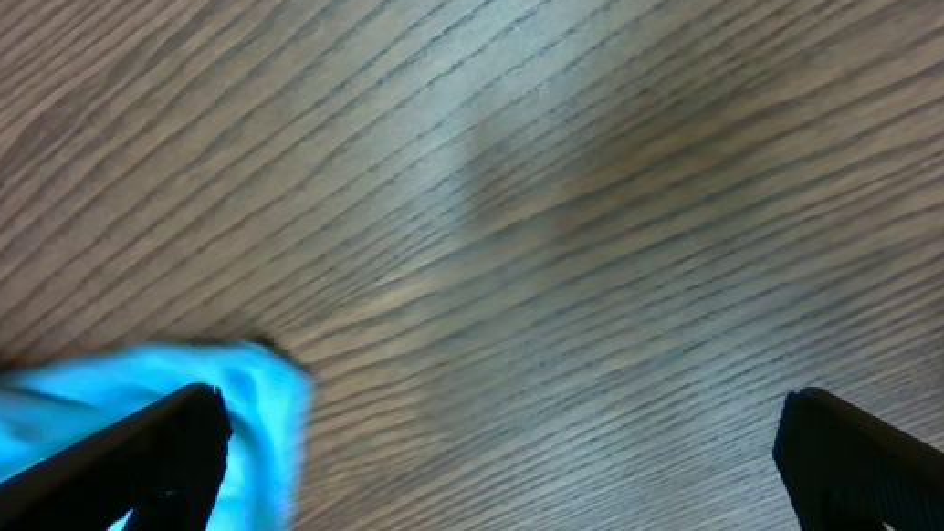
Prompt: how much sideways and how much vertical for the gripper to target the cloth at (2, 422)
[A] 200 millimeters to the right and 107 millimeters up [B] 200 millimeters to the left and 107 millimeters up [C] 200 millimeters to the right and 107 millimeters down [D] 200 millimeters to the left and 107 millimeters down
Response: D

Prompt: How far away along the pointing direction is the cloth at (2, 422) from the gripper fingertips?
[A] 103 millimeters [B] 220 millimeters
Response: A

